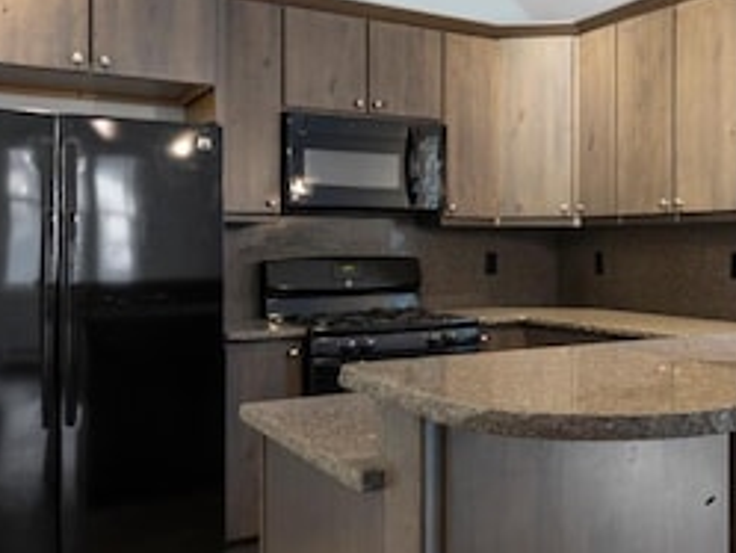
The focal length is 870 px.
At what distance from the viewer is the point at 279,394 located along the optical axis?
3661 millimetres

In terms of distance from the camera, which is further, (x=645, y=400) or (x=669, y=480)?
(x=669, y=480)

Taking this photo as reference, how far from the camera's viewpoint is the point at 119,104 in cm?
385

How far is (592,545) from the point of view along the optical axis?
1314 millimetres

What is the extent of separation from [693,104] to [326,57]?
1644 mm

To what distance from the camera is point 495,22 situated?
455cm

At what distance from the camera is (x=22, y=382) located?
10.4 feet

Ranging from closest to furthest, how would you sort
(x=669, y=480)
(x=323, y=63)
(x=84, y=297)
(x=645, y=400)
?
(x=645, y=400) → (x=669, y=480) → (x=84, y=297) → (x=323, y=63)

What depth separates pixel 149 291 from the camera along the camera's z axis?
3.31m

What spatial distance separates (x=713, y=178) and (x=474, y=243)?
1.54m

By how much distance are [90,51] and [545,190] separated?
211 centimetres

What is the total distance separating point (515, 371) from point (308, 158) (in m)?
2.72

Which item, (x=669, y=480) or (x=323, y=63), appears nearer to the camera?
(x=669, y=480)

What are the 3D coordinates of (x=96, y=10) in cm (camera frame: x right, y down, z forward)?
(-94, -97, 337)

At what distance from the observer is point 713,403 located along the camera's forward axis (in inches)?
42.6

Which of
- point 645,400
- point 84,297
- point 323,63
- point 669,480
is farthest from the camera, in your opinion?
point 323,63

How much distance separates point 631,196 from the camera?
3.85 m

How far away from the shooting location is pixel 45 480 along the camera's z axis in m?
3.21

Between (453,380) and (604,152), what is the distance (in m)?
3.03

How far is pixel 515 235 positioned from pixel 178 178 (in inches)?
80.8

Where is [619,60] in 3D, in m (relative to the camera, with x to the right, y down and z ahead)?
(1.19, -1.02, 3.92)

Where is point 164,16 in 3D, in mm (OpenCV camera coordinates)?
(-727, -986, 3471)
